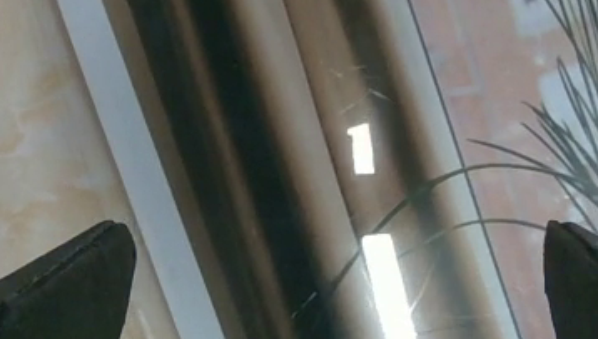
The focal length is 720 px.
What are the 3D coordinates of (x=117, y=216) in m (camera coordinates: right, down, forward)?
(-0.073, 0.019, 0.297)

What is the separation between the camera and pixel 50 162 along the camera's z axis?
0.969 feet

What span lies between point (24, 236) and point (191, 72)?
9.5 centimetres

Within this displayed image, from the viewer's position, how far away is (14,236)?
299 millimetres

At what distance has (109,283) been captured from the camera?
0.14 meters

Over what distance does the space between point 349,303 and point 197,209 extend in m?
0.07

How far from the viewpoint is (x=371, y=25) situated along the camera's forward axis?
28.4 centimetres

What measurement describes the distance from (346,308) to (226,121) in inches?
3.57

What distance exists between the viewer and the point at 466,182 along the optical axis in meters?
0.29

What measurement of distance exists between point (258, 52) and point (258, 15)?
0.57 inches

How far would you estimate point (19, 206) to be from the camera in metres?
0.30

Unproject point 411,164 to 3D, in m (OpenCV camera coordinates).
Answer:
(0.046, -0.002, 0.291)

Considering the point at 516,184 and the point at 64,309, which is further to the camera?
the point at 516,184

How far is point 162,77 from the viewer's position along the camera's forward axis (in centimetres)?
29.0

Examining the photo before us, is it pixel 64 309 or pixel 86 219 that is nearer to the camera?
pixel 64 309

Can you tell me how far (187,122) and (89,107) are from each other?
4.0 cm

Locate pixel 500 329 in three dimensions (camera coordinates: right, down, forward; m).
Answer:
(0.084, 0.066, 0.298)

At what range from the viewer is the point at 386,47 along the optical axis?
0.936 ft

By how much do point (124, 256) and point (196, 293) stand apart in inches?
6.20

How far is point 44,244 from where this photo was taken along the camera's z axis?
0.983 feet

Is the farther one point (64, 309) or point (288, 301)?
point (288, 301)
